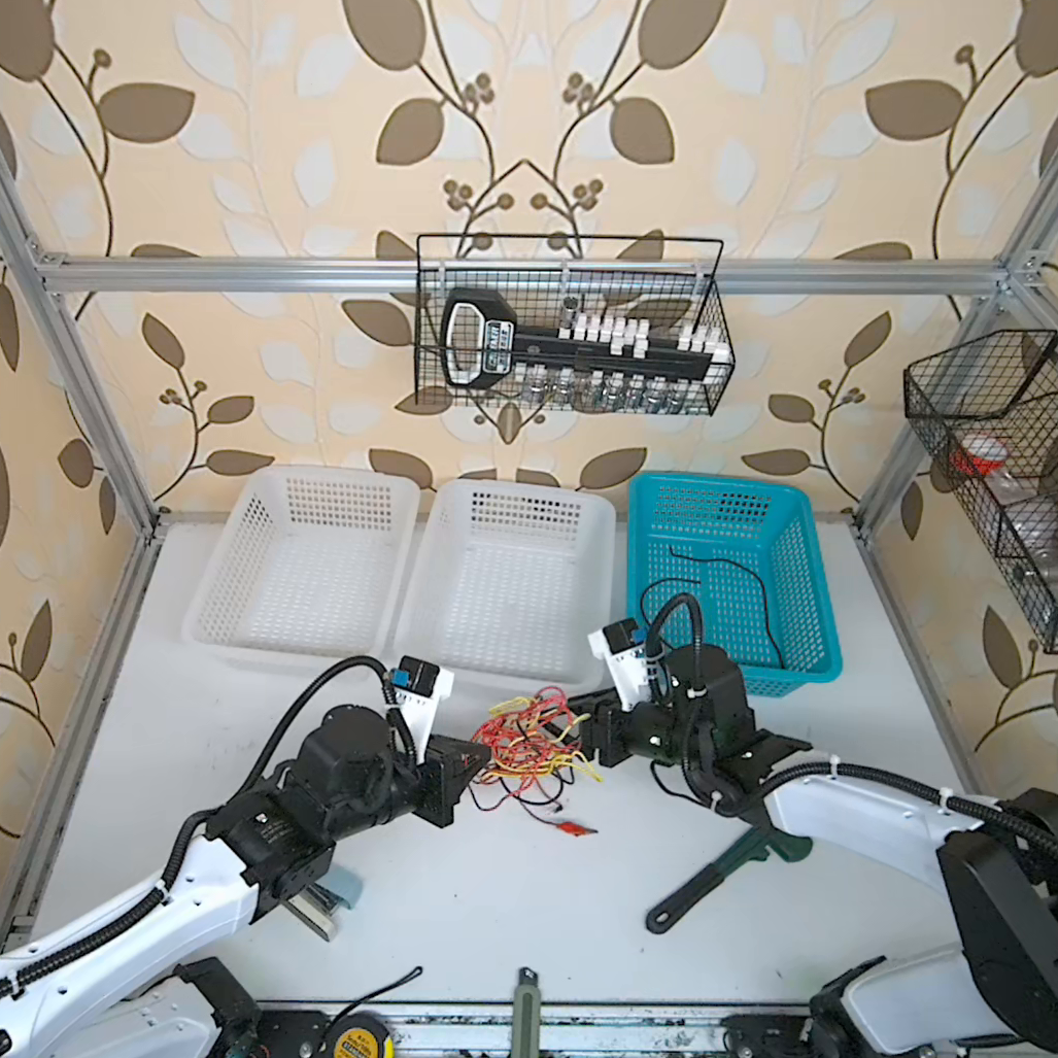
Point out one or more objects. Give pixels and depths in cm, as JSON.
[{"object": "green black pipe wrench", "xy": [658, 916], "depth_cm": 83.2}, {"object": "black socket tool set", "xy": [484, 343], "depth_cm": 85.5}, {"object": "yellow black tape measure", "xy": [355, 1053], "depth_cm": 72.4}, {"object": "white utility knife", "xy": [525, 997], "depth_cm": 77.9}]
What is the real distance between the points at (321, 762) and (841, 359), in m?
0.898
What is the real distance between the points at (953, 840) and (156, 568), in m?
1.066
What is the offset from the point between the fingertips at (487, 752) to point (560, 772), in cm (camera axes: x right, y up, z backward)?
7.1, -1.5, 2.0
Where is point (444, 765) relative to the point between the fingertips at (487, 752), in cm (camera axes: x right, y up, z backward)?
-4.2, 1.0, 10.4
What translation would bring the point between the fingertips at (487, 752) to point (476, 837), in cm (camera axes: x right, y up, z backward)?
-0.9, -12.8, -13.5
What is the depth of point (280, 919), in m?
0.843
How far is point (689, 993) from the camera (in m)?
0.794
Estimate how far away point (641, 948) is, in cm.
82.1
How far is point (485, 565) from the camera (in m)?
1.164
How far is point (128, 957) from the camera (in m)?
0.477
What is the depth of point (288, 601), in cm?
112.3
